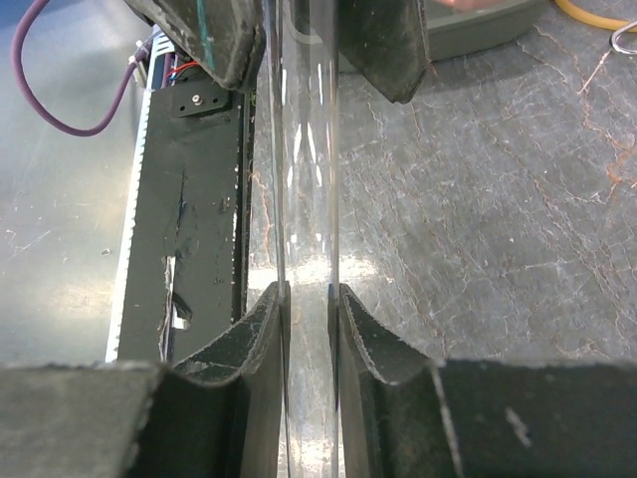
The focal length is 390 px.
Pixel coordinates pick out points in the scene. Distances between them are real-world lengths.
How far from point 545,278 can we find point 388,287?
0.371 ft

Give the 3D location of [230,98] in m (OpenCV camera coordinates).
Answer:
(-0.092, -0.152, 0.415)

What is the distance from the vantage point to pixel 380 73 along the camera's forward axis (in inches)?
4.45

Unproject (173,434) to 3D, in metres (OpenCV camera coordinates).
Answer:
(-0.015, 0.020, 0.041)

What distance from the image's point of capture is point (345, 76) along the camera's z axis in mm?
387

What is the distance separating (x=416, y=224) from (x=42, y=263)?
1.288 feet

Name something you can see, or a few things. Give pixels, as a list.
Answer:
- thin clear rod-like tube (310,199)

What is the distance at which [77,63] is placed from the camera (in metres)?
0.521

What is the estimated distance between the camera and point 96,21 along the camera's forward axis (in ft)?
1.782

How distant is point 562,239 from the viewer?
0.284 m

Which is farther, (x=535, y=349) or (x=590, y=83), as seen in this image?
(x=590, y=83)

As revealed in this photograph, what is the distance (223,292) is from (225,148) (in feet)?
0.490

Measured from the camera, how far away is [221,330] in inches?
13.17

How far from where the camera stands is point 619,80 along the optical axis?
0.310 metres

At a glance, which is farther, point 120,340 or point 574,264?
point 120,340

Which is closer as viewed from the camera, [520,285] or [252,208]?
[520,285]

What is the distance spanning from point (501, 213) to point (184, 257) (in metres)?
0.279

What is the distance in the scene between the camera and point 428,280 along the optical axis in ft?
0.991
